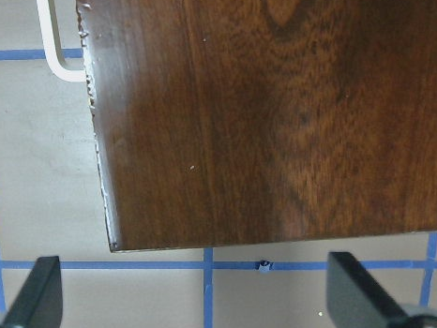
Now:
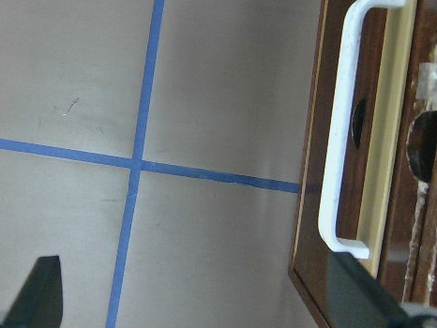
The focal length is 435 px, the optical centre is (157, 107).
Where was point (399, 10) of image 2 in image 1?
out of view
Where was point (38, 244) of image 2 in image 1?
out of view
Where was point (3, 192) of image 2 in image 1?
out of view
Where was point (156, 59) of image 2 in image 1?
out of view
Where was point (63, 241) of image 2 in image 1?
out of view
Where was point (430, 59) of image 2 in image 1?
out of view
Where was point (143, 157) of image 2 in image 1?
out of view
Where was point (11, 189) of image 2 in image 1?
out of view
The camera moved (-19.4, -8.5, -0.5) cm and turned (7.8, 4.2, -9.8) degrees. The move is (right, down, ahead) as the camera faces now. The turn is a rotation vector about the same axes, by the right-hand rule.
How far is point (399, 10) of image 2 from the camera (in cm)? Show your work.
In image 1: out of view, so can't triangulate
Depth ≈ 26.8 cm
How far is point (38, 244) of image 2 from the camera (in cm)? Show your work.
In image 1: out of view, so can't triangulate
Depth ≈ 44.6 cm
